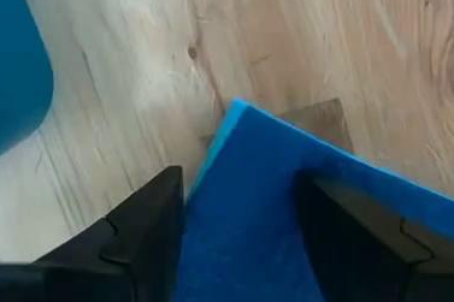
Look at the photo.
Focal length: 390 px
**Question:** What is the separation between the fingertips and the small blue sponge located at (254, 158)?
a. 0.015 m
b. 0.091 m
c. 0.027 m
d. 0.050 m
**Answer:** a

